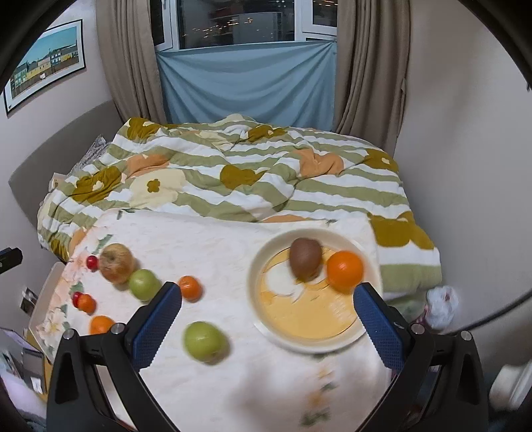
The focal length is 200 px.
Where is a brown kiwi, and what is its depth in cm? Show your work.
Location: (305, 258)
Endpoints: (288, 260), (322, 260)
Size in pixels = 322 - 288 = 34 px
Actual size ≈ 5.0 cm
Distance from the camera = focal length × actual size / size in pixels = 200 × 5.0 / 34 = 29.4 cm
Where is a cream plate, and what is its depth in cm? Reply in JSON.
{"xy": [262, 302], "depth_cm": 27.8}
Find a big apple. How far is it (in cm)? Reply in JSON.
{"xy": [116, 263], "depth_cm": 26.8}
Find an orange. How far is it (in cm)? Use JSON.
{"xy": [344, 269], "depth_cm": 26.4}
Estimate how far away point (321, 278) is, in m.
0.302
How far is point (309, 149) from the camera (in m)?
0.886
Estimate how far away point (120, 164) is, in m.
0.835
